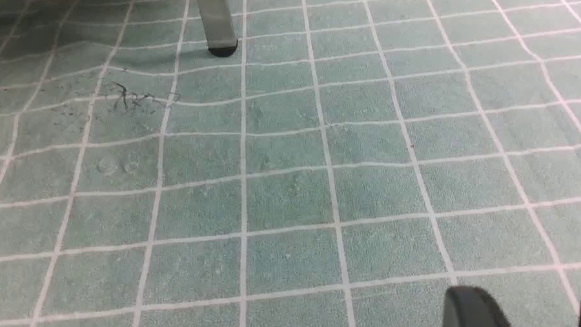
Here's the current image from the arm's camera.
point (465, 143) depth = 13.0in
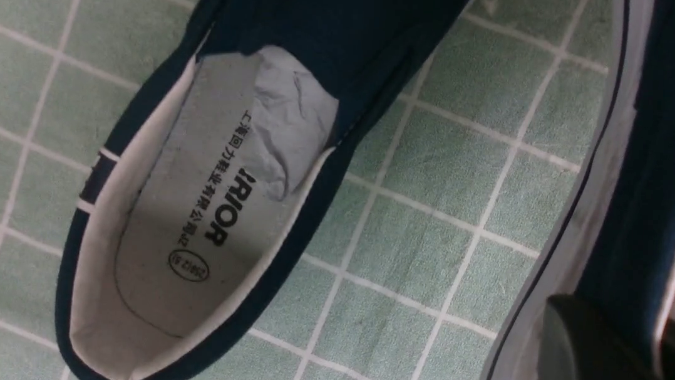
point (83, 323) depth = 7.3in
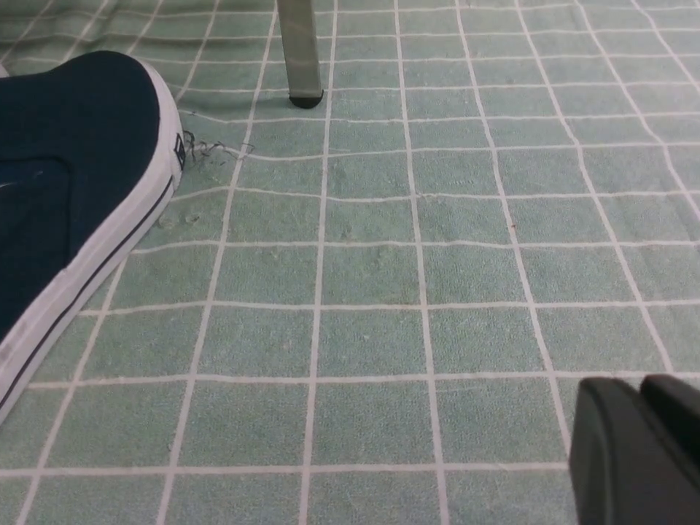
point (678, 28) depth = 18.9in
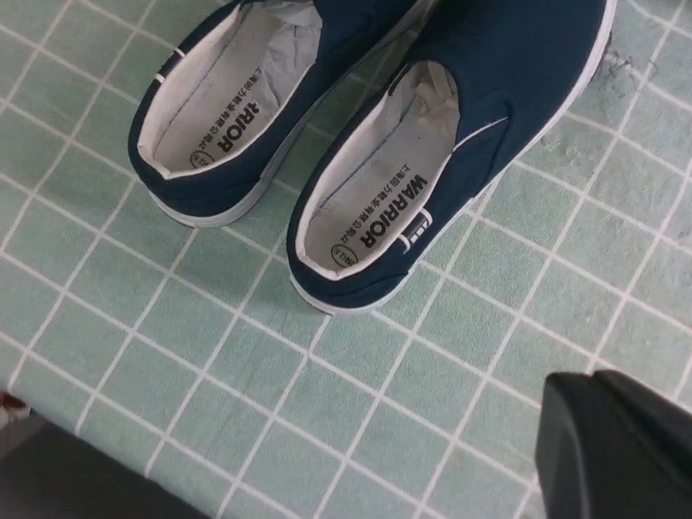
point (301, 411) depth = 14.8in
